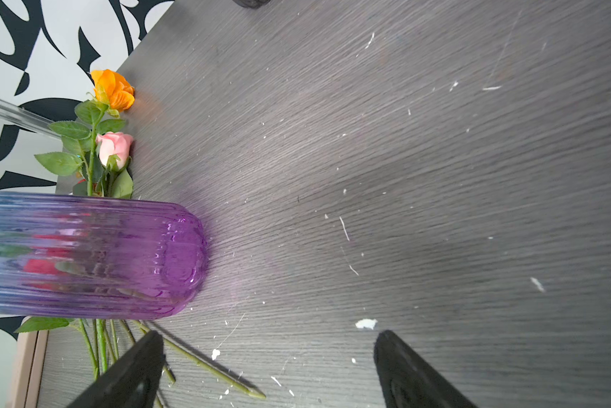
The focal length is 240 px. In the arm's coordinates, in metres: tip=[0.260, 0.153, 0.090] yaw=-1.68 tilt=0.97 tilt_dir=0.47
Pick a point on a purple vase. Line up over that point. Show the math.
Purple vase: at (41, 255)
Spot straight below the gripper: (347, 317)
Error right in the image ≈ -0.168 m
Error up in the image ≈ 0.040 m
Image right, in the arm's axes = (cos(yaw), sin(yaw)) = (cos(-1.68), sin(-1.68)) = (-0.109, -0.994)
Image up, in the arm's axes = (-sin(yaw), cos(yaw)) = (0.994, -0.109)
Move = error right · image right + error up · image up = -0.168 · (-0.109, -0.994) + 0.040 · (0.994, -0.109) = (0.058, 0.163) m
Target = tip + move = (0.260, 0.153) + (0.058, 0.163) = (0.318, 0.316) m
Length of the move = √(0.058² + 0.163²) = 0.173 m
Already lined up (within 0.02 m)? 0.173 ≥ 0.02, so no
